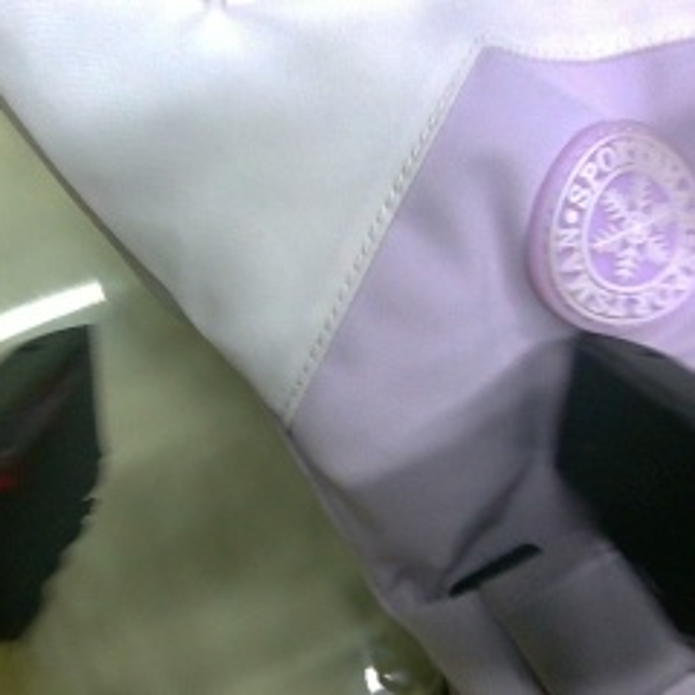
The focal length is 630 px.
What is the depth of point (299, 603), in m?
0.137
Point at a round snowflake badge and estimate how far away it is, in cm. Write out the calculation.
Pixel: (618, 218)
Endpoints: (621, 123), (621, 328)
Size in the image = 328 - 123 = 205 px
Actual size ≈ 2.5 cm
Depth = focal length · actual size / size in the image = 630 · 2.5 / 205 = 7.7 cm
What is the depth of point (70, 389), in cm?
8.1
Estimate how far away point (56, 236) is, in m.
0.151
